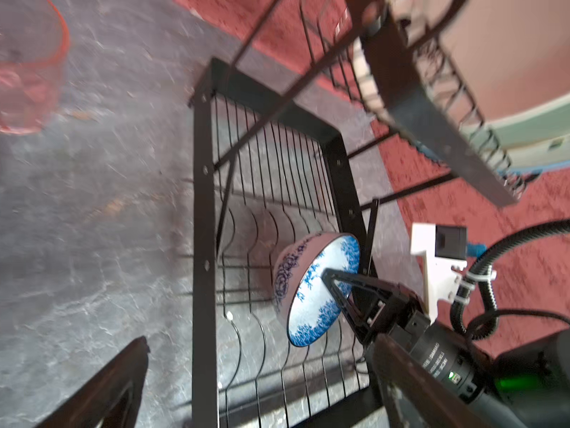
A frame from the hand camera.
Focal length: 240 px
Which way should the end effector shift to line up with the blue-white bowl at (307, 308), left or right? right
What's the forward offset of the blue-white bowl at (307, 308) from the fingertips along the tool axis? about 137 millimeters
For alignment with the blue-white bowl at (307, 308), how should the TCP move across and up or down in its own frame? 55 millimeters right, 126 millimeters down
